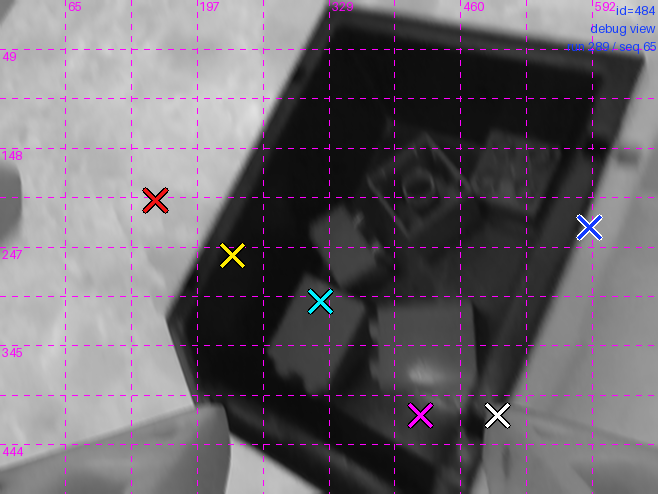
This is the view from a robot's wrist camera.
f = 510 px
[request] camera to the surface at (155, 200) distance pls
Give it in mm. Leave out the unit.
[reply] 316
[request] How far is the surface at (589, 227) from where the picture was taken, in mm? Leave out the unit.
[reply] 141
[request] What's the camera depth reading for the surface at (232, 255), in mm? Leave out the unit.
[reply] 195
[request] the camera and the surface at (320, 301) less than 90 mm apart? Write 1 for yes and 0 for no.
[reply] 0
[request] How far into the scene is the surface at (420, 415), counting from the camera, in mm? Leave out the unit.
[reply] 218
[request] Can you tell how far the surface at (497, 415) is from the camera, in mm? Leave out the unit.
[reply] 85
